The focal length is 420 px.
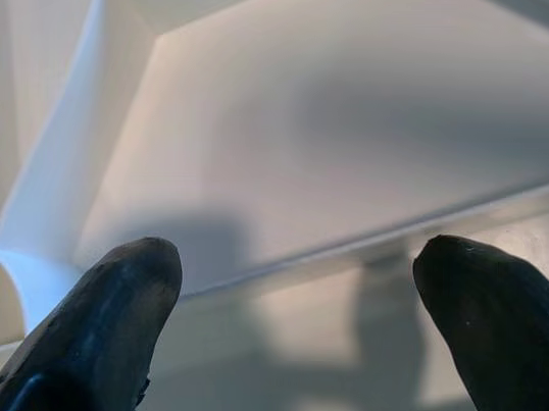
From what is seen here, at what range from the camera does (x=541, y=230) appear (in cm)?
11.5

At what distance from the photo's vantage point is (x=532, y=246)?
0.11m

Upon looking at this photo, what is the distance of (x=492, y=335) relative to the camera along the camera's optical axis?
74mm

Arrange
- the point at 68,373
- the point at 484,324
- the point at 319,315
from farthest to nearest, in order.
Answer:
the point at 319,315, the point at 484,324, the point at 68,373

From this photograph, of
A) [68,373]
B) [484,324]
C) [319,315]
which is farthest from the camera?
[319,315]

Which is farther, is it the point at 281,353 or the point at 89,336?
the point at 281,353

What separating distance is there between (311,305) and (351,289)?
13mm

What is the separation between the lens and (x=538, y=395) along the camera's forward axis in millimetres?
63

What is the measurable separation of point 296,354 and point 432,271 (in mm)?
50

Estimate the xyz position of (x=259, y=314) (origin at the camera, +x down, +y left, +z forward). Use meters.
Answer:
(0.034, 0.005, 0.129)

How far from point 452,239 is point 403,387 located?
4.5cm

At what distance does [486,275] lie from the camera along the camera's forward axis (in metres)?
0.08

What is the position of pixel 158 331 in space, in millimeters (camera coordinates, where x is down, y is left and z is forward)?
(29, 27, 96)

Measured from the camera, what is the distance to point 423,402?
10.8 cm

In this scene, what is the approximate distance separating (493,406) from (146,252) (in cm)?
7.3

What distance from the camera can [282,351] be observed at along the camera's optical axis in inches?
4.93

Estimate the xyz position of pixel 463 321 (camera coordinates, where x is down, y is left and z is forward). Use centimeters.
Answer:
(2.4, -3.8, 8.4)

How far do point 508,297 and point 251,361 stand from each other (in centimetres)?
7.9

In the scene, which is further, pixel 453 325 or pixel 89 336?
pixel 453 325

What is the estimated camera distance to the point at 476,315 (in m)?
0.08

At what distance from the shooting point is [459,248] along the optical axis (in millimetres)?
88

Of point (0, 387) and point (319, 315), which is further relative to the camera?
point (319, 315)
